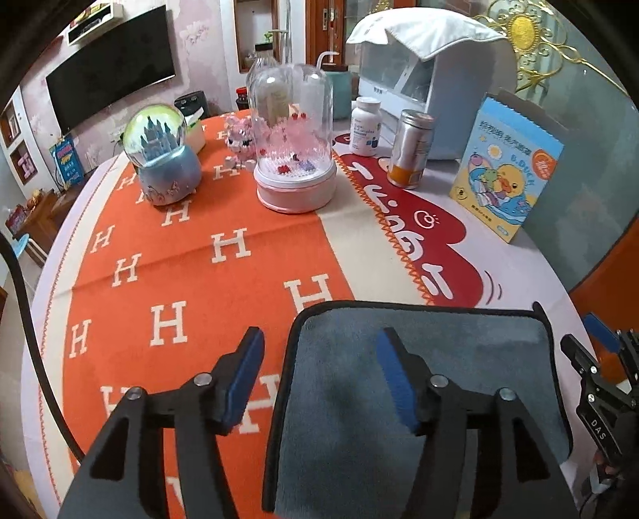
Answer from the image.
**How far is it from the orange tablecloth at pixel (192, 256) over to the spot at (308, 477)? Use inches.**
9.8 inches

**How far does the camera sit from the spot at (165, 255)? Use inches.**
10.2 inches

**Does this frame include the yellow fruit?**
no

